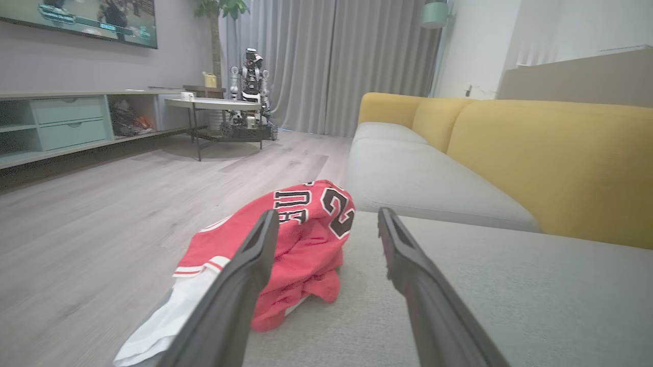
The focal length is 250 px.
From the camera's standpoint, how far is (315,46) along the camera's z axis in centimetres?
354.7

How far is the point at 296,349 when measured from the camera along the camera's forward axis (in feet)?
0.83

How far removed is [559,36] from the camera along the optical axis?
1517mm

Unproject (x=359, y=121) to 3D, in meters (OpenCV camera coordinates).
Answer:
(0.401, -0.891, 3.027)

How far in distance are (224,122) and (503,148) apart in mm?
2797

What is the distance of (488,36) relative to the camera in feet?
6.34

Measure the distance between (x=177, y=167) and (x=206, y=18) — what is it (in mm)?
2340

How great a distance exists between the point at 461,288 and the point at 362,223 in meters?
0.21

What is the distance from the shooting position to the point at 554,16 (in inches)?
59.69

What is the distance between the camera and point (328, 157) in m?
2.58

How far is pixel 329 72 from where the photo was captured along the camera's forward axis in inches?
143.61

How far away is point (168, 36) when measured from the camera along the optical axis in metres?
2.53

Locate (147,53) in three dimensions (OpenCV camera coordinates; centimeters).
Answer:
(-172.8, -135.8, 231.3)

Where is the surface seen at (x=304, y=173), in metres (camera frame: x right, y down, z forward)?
(-0.182, -0.175, 2.006)

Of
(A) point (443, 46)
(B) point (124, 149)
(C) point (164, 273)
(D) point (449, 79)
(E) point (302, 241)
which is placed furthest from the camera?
(A) point (443, 46)

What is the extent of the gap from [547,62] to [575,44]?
204 millimetres

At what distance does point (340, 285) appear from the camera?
1.091 feet

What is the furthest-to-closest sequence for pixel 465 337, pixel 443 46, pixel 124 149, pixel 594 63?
pixel 443 46 → pixel 124 149 → pixel 594 63 → pixel 465 337

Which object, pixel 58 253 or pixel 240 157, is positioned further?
pixel 240 157

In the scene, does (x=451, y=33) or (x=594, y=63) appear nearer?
(x=594, y=63)

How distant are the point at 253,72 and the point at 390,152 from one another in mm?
2202

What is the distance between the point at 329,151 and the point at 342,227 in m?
2.54

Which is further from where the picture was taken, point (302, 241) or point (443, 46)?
point (443, 46)
